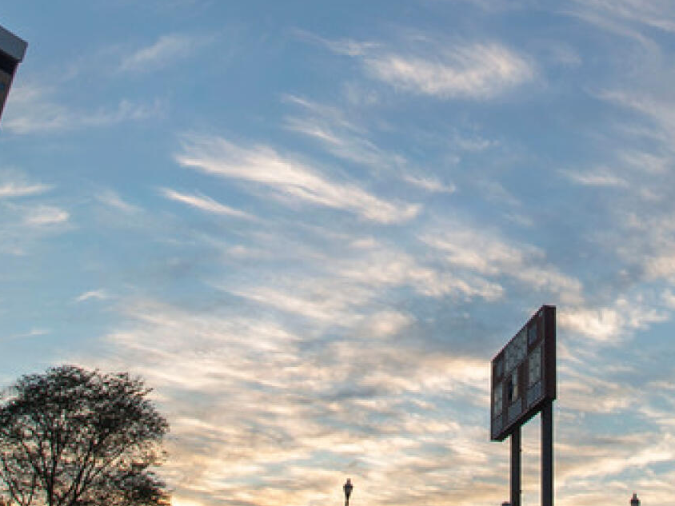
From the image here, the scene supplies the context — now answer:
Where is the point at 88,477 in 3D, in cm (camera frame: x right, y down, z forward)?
(-1357, 1238, 5031)

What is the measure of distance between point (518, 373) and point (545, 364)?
2.41 metres

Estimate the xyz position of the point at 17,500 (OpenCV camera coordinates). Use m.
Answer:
(-16.93, 13.20, 49.14)

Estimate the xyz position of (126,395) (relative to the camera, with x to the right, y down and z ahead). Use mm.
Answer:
(-12249, 8386, 53535)

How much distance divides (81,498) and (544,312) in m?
33.0

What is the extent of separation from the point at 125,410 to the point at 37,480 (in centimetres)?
593

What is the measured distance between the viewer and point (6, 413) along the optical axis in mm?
50337

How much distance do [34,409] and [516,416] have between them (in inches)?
1271

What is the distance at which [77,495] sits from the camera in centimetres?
4952

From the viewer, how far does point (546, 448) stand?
2524 centimetres

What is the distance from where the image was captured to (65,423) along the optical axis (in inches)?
2020

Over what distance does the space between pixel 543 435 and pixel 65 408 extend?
33.5 metres

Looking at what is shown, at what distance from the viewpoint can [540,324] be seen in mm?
26661

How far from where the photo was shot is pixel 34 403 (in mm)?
50931

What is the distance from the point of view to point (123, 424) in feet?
171

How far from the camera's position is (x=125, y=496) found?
5023 cm

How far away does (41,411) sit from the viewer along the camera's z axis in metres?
51.0
